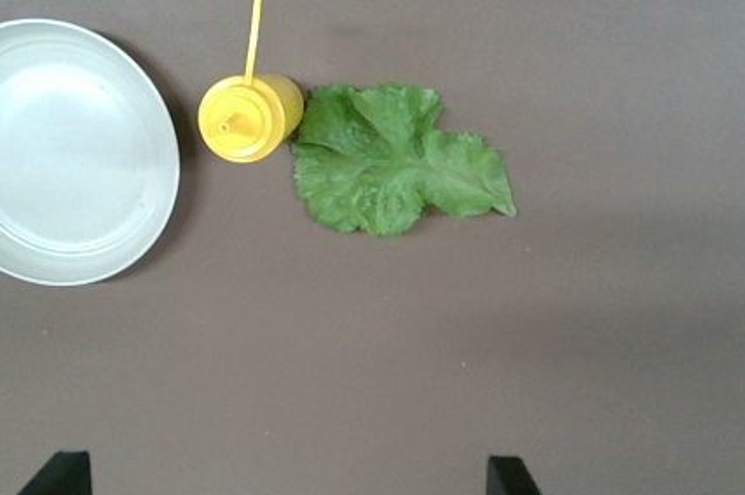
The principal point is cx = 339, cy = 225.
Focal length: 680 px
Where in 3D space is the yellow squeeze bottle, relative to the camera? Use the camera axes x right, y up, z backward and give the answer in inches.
(-1.8, 2.4, -14.0)
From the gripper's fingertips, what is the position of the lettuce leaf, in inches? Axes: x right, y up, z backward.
(1.5, 4.2, -13.2)
